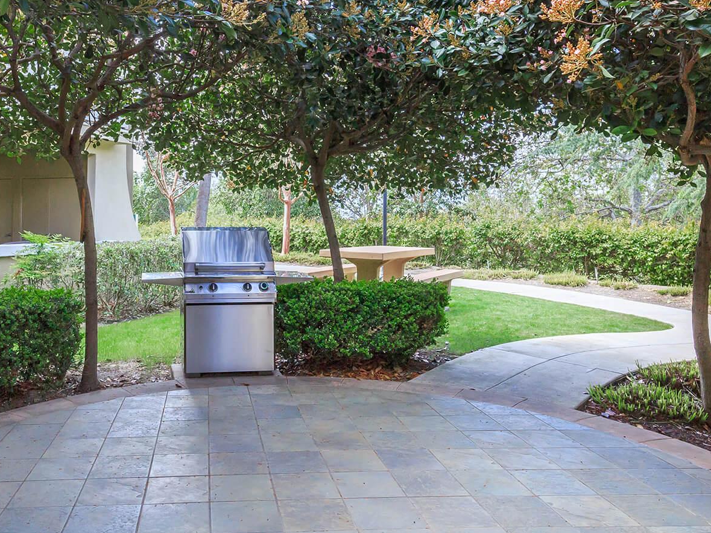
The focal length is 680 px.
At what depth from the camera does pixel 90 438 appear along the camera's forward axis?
4.60m

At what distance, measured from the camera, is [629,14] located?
4177mm

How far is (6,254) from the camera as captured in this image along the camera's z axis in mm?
10515

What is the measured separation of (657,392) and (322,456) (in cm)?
322

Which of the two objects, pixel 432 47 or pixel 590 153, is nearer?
pixel 432 47

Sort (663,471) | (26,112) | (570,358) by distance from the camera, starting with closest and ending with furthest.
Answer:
1. (663,471)
2. (26,112)
3. (570,358)

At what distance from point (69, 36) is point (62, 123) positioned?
2.51 feet

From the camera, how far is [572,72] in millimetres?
4412

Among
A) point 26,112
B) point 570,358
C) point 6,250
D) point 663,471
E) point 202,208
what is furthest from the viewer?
point 202,208

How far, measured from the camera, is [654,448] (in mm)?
5200

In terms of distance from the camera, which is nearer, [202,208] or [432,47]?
[432,47]

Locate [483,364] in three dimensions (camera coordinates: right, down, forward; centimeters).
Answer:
(123, 97, 744)

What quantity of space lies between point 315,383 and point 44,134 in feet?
12.4

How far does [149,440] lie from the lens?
4.64 metres

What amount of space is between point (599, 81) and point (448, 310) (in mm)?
7057

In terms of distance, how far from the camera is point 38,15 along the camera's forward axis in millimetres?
3580

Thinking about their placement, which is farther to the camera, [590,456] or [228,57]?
[228,57]

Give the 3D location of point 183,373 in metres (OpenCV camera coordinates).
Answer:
(-1.68, 1.03, 6.47)

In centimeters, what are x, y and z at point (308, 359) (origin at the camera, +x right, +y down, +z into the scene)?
(-53, 96, 724)

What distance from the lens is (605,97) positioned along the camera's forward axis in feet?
16.1

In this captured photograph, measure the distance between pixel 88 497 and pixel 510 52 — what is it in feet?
13.5

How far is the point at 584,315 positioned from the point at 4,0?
10.1 metres

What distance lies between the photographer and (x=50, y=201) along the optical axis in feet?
50.2
